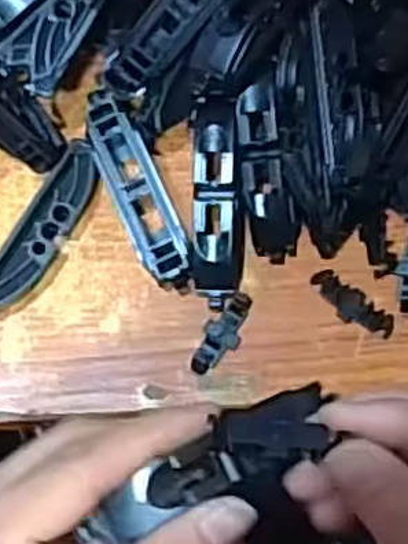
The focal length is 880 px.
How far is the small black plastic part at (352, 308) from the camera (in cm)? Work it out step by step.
Endpoints: (313, 275), (390, 337)
Real span ≈ 3.9 cm
Span in pixels = √((390 − 313)² + (337 − 275)²) = 99 px
Depth = focal length × real span ÷ span in pixels = 880 × 3.9 ÷ 99 = 34.7 cm
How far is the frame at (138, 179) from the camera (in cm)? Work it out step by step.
Endpoints: (93, 96), (183, 289)
Real span ≈ 8.4 cm
Span in pixels = √((183 − 93)² + (289 − 96)²) = 213 px
Depth = focal length × real span ÷ span in pixels = 880 × 8.4 ÷ 213 = 34.7 cm
